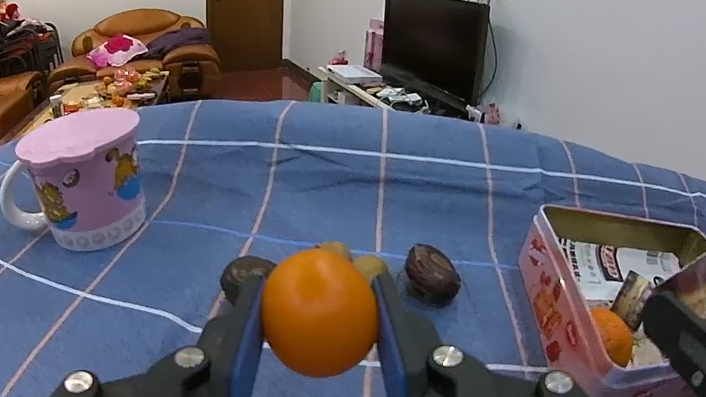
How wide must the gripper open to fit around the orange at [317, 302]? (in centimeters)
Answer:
3.3
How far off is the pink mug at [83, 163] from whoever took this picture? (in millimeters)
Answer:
210
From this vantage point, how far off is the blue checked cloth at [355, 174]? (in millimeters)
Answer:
303
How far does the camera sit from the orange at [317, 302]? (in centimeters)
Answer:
9.8
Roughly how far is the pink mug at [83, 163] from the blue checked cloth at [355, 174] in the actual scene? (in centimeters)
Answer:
20.5
